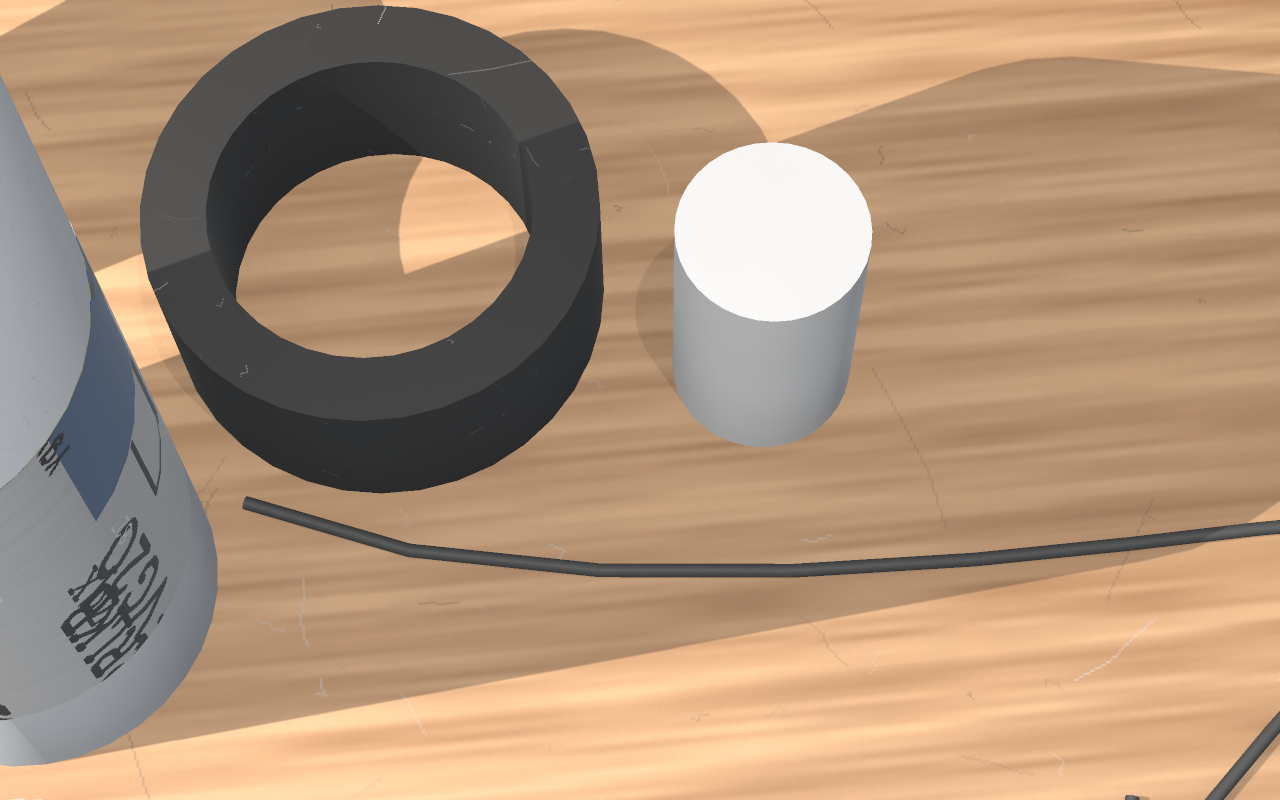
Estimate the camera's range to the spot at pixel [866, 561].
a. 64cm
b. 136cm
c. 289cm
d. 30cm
a
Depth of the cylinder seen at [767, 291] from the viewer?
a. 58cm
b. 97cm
a
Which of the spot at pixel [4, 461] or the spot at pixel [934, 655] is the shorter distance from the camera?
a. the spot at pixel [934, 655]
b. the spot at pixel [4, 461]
b
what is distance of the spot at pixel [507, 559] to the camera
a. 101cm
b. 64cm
b
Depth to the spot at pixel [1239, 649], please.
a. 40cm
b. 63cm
b
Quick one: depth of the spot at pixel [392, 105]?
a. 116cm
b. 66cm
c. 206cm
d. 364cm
b
